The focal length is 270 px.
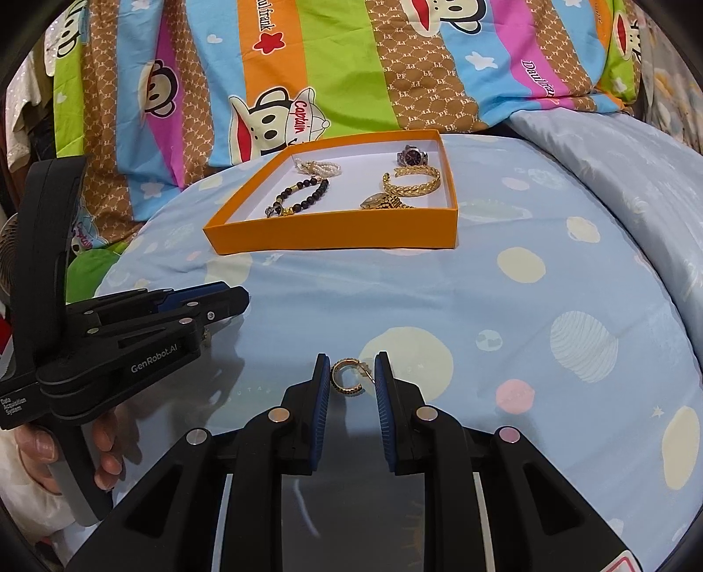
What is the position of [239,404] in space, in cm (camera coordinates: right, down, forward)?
(-6.2, 5.9, 13.1)

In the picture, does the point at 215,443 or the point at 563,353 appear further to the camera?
the point at 563,353

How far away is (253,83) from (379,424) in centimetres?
60.5

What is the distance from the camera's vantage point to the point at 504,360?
11.8 centimetres

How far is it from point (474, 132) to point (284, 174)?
312 mm

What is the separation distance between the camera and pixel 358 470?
10.0cm

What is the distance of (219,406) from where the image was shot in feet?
0.43

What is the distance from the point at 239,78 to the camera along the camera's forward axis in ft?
1.28

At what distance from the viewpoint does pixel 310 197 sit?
25.3 centimetres

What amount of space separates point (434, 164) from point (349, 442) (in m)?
0.29

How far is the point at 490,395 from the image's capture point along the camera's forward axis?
0.357 ft

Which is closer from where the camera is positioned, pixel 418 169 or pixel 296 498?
pixel 296 498

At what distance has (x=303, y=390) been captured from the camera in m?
0.09

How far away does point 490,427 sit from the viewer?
9.9cm

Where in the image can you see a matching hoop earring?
(346, 375)

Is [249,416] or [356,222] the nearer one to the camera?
[249,416]

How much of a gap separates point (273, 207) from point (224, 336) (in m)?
0.15

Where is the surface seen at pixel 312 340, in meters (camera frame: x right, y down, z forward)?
(-0.023, 0.025, 0.151)
